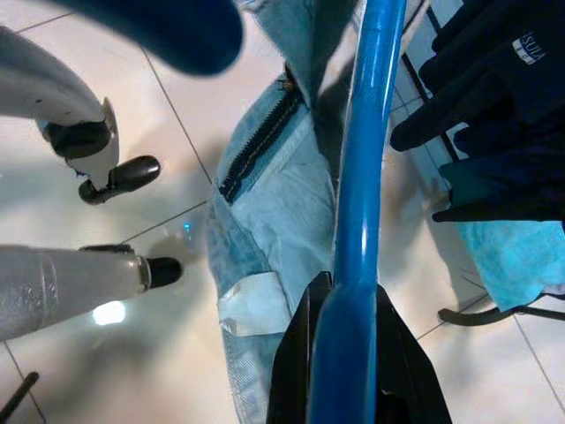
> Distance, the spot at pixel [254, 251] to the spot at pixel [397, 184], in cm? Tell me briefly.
Straight line: 80.8 centimeters.
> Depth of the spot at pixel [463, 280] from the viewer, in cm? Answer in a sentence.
The depth is 94.3 centimeters.
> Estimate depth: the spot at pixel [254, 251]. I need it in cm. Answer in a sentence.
It's 17.1 centimeters away.
